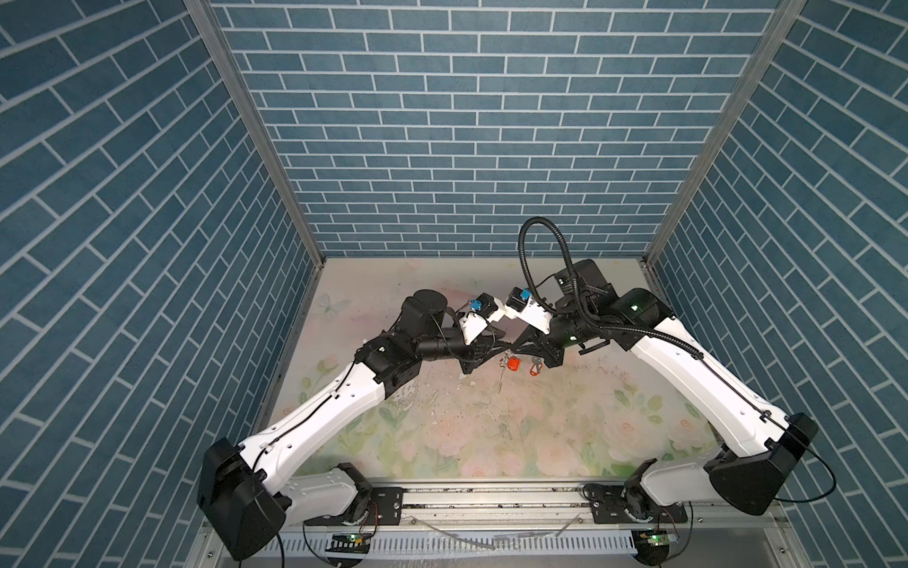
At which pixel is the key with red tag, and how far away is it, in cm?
(535, 370), 95.7 cm
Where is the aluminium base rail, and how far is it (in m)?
(423, 506), 0.766 m
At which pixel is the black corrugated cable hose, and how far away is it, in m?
(604, 327), 0.503 m
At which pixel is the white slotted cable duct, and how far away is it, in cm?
(381, 545), 71.3 cm
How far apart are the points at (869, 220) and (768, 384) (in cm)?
38.1
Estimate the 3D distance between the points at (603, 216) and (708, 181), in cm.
29.2
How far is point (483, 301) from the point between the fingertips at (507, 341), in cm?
14.0
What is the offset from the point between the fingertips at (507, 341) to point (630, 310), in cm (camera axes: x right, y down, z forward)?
15.1, -7.2, -19.7
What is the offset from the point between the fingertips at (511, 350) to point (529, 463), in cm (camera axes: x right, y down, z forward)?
5.5, 28.5, 12.4
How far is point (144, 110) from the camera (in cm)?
59.9
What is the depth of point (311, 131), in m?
0.92
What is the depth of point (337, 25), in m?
0.74
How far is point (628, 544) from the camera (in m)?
0.72
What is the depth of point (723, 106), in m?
0.88
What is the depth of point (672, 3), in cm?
71.7
